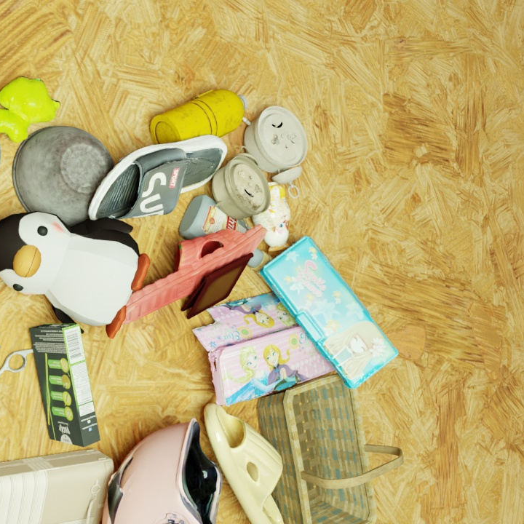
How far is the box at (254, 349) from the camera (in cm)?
101.9
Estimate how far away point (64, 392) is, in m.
0.828
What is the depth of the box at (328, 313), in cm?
103.7
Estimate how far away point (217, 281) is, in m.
0.965
